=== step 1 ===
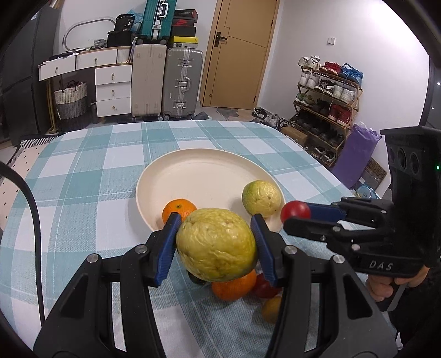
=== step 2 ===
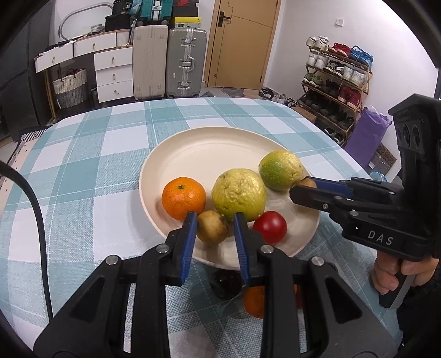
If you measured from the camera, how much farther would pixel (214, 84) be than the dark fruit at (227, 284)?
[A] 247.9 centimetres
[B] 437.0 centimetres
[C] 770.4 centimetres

A

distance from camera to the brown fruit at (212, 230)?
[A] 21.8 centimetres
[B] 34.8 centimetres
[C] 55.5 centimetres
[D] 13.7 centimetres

D

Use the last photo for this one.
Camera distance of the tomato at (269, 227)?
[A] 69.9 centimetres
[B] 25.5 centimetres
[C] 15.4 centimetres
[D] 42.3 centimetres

C

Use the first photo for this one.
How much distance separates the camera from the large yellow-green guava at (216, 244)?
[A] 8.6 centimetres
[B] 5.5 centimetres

A

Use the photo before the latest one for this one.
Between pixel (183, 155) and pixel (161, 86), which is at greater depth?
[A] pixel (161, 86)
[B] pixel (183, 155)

A

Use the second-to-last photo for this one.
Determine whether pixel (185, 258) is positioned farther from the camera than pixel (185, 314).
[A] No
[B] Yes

A

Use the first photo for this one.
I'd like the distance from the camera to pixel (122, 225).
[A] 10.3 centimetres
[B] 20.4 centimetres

B

